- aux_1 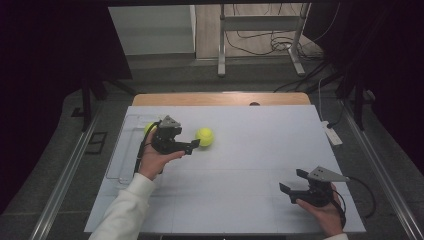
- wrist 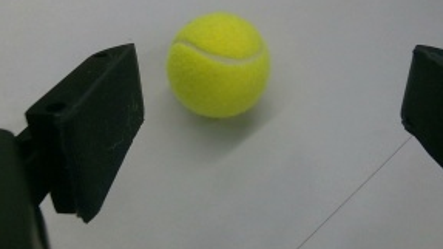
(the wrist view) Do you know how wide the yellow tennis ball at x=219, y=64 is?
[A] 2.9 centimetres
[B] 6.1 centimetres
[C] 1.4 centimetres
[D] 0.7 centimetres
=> B
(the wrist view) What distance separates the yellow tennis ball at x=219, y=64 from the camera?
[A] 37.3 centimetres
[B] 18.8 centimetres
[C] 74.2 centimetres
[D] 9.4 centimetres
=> B
